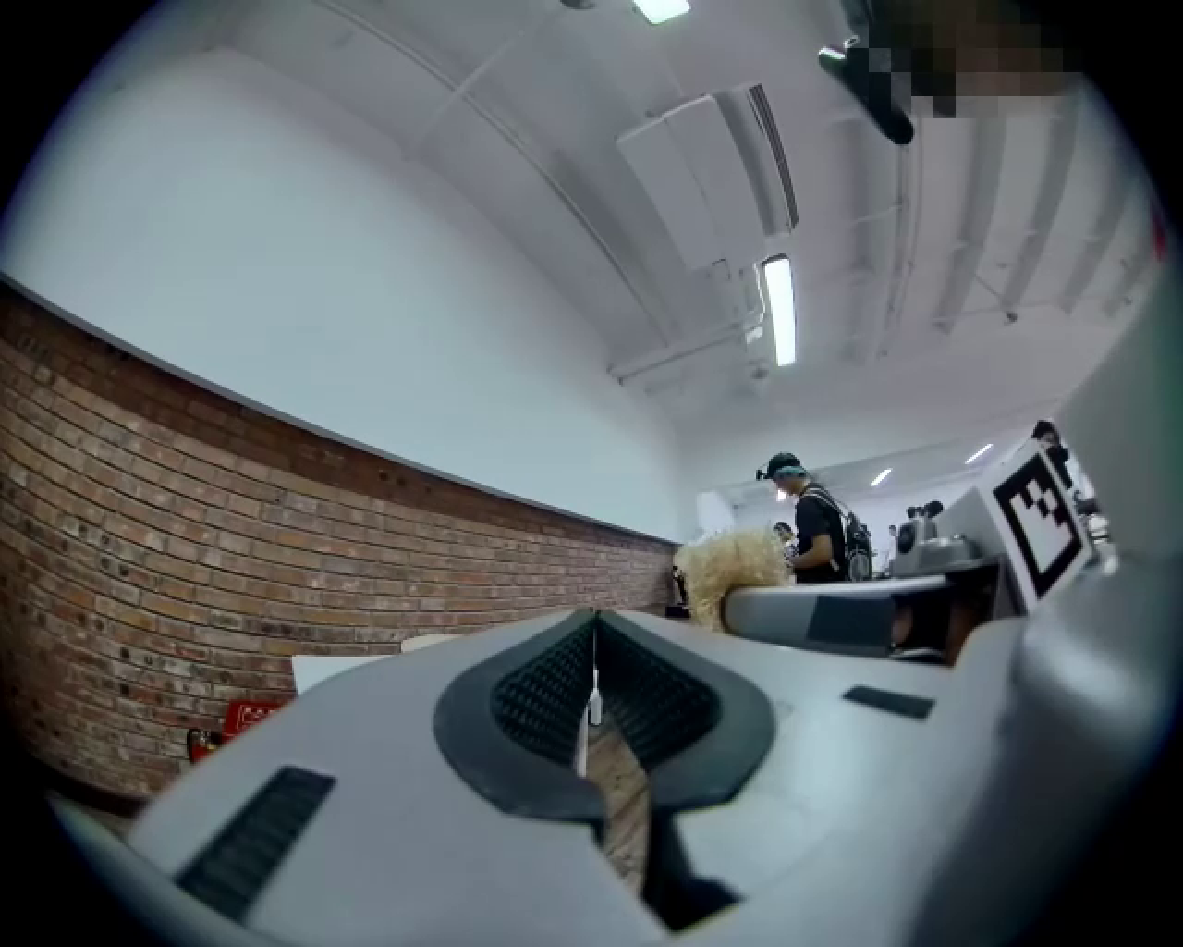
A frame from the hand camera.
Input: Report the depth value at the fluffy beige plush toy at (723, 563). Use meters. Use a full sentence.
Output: From the look of it, the fluffy beige plush toy at (723, 563) is 0.122 m from the camera.
